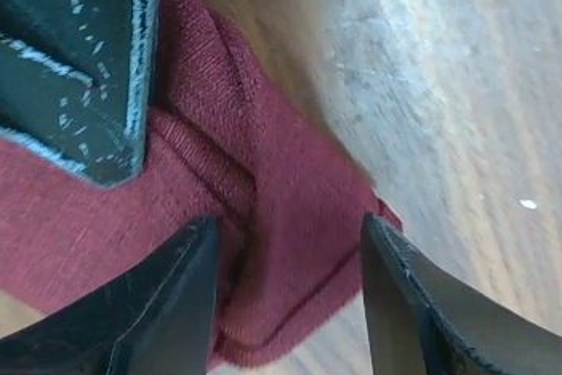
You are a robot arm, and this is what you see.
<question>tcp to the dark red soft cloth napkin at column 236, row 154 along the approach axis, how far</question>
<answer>23 millimetres</answer>
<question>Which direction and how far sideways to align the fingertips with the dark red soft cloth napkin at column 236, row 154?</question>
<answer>13 millimetres to the left</answer>
